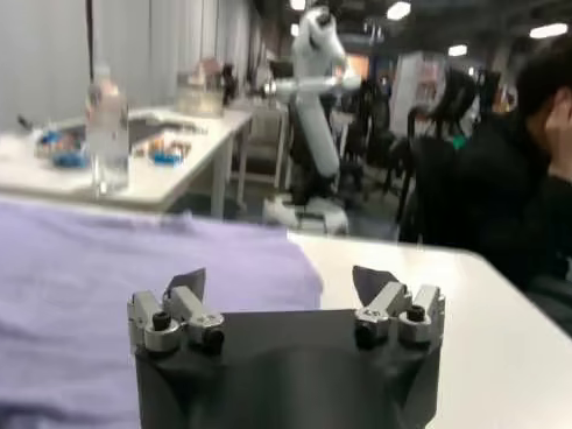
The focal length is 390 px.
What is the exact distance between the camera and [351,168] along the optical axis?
3.828m

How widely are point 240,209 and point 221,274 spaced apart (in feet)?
9.009

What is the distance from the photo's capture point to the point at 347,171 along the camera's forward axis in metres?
3.857

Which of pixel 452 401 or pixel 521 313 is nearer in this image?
pixel 452 401

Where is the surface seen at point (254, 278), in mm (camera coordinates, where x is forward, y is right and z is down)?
(505, -41, 83)

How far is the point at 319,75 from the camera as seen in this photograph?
7.296 ft

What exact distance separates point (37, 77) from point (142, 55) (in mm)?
1659

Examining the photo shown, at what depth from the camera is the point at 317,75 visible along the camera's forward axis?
2219mm

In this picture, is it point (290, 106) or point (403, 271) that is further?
point (290, 106)

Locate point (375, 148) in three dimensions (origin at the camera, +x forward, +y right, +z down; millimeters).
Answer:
(3941, 915, -670)

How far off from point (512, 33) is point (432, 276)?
6.669 meters

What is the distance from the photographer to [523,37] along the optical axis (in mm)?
5719

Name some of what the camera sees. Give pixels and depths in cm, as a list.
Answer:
- shirt [65, 281]: 44.2 cm

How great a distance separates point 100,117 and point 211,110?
1.628 meters

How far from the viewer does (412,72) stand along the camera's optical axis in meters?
5.032

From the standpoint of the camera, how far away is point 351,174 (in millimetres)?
3961

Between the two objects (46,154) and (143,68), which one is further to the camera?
(143,68)

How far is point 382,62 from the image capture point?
6158mm
